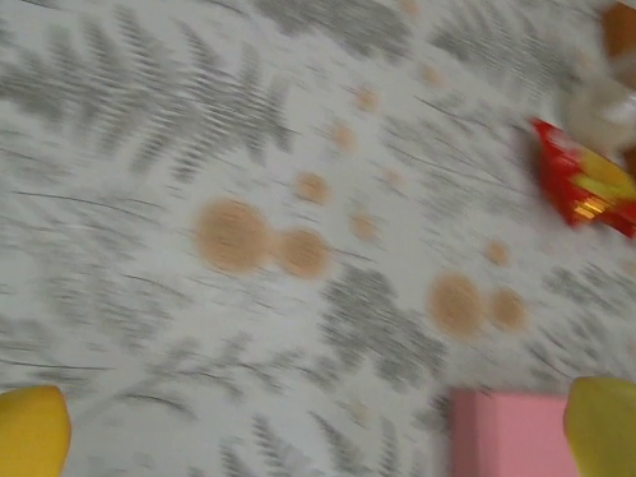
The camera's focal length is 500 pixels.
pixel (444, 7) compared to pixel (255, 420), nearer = pixel (255, 420)
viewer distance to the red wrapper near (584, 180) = 34.6 centimeters
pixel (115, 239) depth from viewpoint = 23.8 centimeters
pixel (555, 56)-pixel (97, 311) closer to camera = pixel (97, 311)
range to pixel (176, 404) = 23.2 centimeters
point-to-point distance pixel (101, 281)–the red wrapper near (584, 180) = 31.5 centimeters
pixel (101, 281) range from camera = 23.1 centimeters
